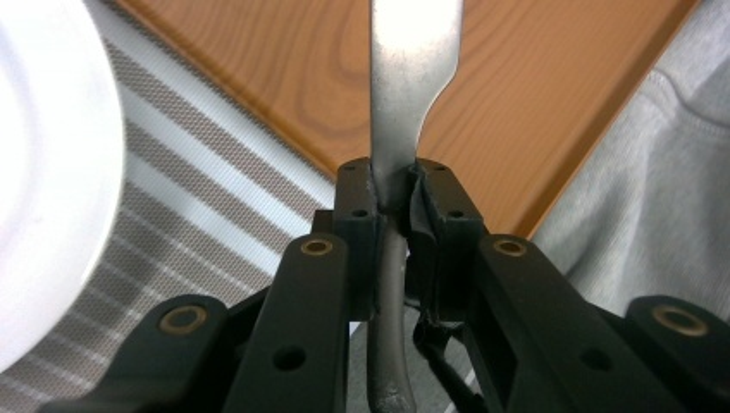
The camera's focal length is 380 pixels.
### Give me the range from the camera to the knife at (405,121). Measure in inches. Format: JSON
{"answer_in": 3.9}

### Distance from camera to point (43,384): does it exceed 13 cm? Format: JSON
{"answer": true}

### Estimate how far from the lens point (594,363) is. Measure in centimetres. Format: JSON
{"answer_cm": 5.2}

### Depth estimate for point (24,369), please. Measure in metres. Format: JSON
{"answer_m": 0.166}

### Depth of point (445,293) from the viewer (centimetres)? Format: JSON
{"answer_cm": 8.2}

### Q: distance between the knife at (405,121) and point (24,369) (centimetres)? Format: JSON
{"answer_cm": 19.9}

